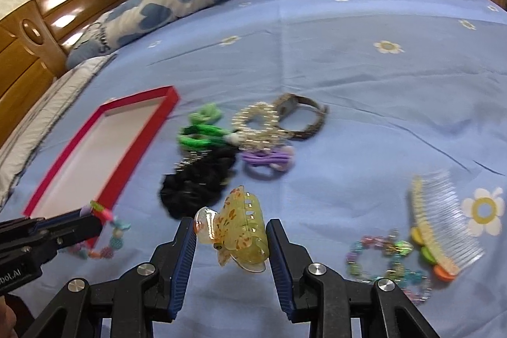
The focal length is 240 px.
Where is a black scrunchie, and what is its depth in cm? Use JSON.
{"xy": [196, 186], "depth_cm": 21.6}
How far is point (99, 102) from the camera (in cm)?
54.7
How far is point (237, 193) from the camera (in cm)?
13.1
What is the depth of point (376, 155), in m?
0.19
